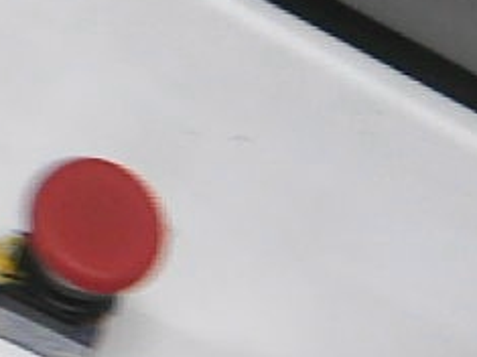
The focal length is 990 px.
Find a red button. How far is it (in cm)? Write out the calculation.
Position in the image: (96, 220)
Opposite edges: (35, 195), (157, 256)
Span in the image = sqrt((157 - 35)**2 + (256 - 195)**2) = 136 px
Actual span ~ 3.5 cm
Distance from the camera = focal length * actual span / span in the image = 990 * 3.5 / 136 = 25.5 cm
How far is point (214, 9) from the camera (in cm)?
39.0
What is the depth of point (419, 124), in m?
0.399
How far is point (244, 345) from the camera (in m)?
0.342
